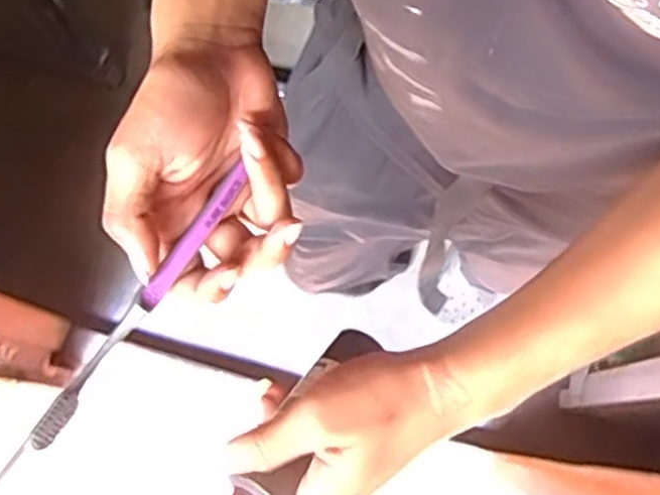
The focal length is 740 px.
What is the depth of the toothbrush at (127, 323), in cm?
35.6
